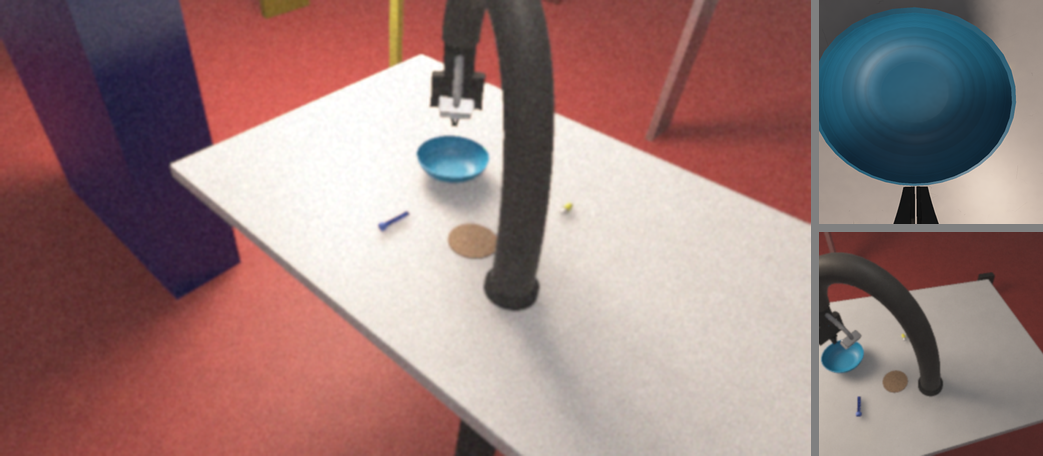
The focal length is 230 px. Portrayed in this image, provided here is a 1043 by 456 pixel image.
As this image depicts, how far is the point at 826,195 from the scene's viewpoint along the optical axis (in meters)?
0.275

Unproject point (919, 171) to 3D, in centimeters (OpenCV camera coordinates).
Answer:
(-1.1, 5.7, 21.9)

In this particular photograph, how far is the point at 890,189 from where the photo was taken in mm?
274

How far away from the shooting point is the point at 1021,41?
190 millimetres

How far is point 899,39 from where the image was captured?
0.174m

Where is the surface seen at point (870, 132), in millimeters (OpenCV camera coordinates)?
(-58, 20, 214)

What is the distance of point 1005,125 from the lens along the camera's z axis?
0.604ft

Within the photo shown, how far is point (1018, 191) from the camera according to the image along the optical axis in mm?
285

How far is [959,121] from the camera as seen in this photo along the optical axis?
21.7 centimetres

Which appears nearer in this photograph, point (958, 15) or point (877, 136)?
point (958, 15)

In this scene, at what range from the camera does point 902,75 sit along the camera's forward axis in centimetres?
19.6

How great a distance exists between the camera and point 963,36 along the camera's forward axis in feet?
0.532

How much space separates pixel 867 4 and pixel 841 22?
0.025 m

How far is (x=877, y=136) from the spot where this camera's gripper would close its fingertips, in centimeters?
9.6

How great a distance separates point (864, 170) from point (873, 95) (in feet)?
0.220

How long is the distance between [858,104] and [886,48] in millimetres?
58

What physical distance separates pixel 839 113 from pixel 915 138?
7.6cm

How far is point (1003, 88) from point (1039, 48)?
0.173 ft

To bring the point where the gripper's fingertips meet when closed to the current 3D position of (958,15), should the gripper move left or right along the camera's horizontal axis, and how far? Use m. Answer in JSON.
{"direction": "right", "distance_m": 0.030}

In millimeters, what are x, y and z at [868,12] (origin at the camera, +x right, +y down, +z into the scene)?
(-48, -76, 173)

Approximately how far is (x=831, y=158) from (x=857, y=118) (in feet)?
0.242
